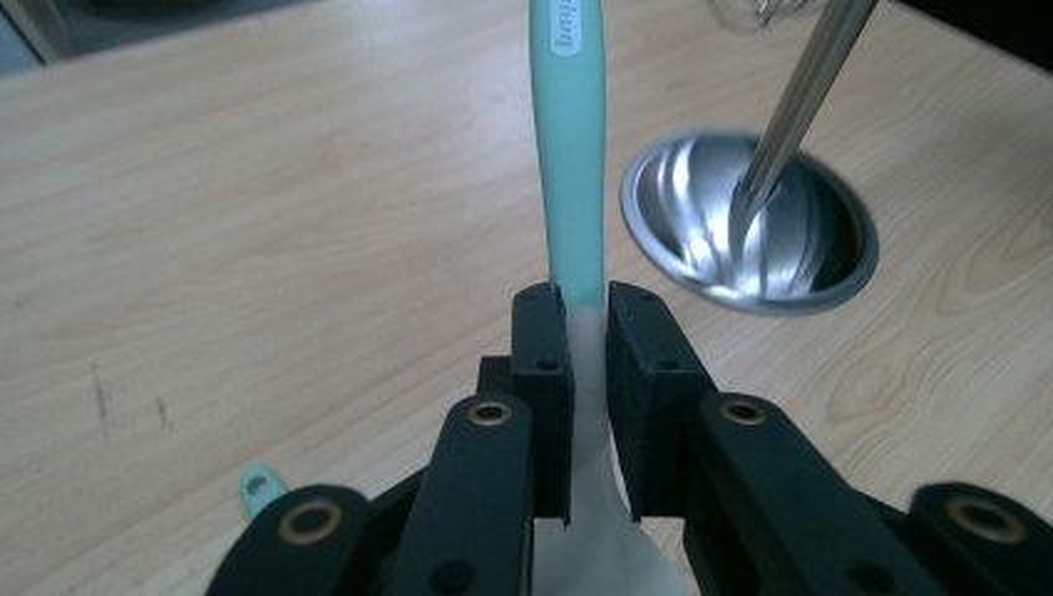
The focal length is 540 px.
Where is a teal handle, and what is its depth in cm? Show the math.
Location: (567, 58)
Endpoints: (540, 153), (604, 153)
Apparent size = 604 - 540 = 64 px
Actual size ≈ 1.2 cm
Depth = focal length * actual size / apparent size = 540 * 1.2 / 64 = 10.1 cm
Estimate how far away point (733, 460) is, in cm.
6.2
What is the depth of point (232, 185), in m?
0.307
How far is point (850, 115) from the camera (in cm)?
37.4
